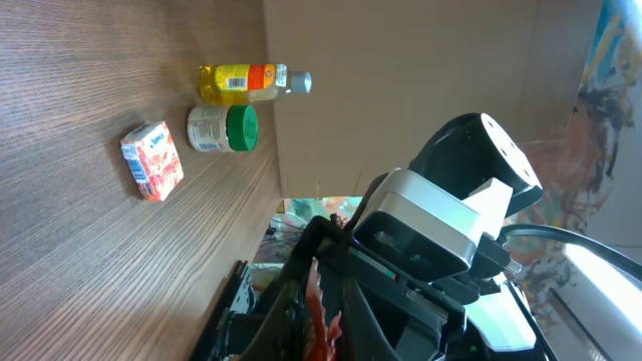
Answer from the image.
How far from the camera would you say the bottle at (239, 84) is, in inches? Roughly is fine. Maybe 19 inches.
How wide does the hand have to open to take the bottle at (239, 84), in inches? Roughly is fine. 2 inches or so.
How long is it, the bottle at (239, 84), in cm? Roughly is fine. It comes to about 17 centimetres.
